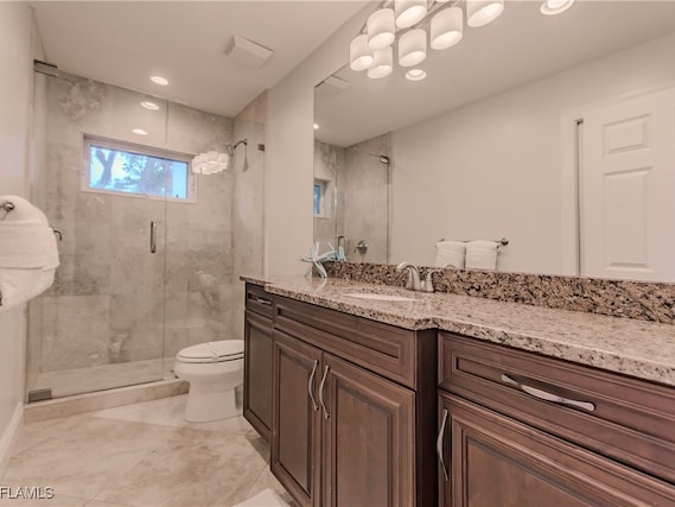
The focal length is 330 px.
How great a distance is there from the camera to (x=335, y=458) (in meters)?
1.08

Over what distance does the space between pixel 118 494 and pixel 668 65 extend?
2.51 m

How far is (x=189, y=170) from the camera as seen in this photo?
3.24 m

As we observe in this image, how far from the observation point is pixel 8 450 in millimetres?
1756

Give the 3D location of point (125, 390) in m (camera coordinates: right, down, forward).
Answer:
(-1.52, 0.98, 2.46)

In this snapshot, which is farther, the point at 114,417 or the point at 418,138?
the point at 114,417

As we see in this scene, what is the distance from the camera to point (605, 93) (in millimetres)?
977

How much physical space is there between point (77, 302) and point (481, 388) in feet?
10.5

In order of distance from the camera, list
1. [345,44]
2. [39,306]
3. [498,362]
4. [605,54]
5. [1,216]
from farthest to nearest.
1. [39,306]
2. [345,44]
3. [1,216]
4. [605,54]
5. [498,362]

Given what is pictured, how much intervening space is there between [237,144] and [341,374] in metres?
2.84

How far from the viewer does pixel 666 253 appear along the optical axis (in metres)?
0.85

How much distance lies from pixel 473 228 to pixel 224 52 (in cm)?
218

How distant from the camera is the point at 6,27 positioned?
163 centimetres

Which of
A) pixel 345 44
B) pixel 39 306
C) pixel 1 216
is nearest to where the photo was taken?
pixel 1 216

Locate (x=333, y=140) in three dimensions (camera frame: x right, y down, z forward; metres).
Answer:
(-0.02, -0.71, 2.11)

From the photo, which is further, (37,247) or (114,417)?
(114,417)

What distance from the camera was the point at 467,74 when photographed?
4.51 ft

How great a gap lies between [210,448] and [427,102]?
2.12 metres

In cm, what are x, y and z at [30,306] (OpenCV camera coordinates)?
(-210, 37, 237)

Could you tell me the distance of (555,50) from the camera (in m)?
1.10

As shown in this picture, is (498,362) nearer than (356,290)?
Yes

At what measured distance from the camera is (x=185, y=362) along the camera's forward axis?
2113 mm

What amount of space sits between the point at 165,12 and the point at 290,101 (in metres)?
0.91
